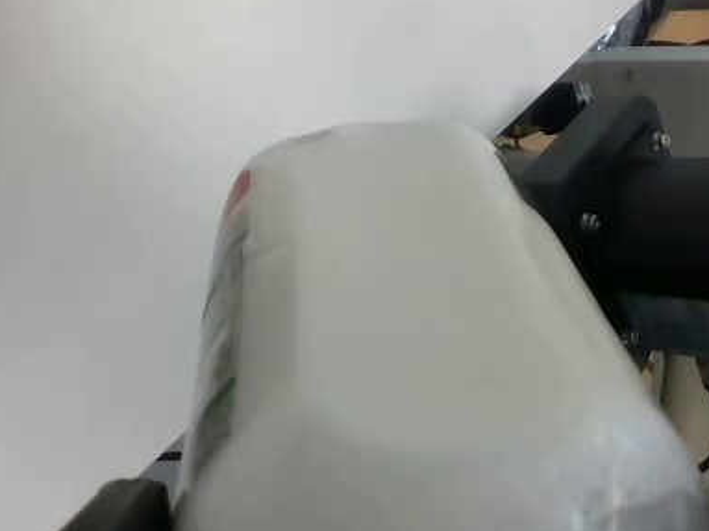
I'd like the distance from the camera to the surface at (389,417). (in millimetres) 96 millimetres.
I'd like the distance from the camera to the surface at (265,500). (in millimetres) 95 millimetres.
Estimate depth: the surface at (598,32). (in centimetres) 62.0 centimetres.
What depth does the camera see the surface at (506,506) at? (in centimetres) 8.8 centimetres.
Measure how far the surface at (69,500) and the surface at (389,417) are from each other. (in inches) 13.4 inches.
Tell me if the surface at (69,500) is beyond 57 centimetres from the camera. No.
